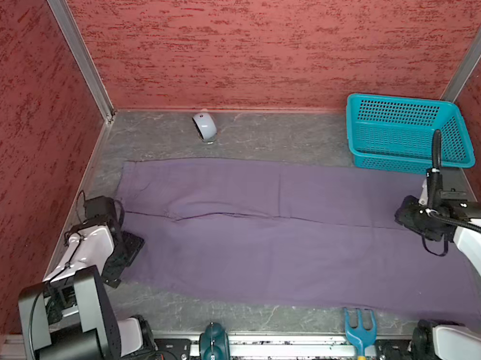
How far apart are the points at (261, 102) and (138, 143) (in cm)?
44.4
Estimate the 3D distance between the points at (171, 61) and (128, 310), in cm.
71.8
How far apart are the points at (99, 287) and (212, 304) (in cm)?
44.1
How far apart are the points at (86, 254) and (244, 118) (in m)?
0.784
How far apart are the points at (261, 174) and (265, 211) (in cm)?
13.1
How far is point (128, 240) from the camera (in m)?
0.824
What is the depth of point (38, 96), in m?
0.886
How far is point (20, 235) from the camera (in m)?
0.822
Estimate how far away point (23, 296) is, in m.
0.432
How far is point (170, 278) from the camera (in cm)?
85.5
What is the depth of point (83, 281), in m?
0.446
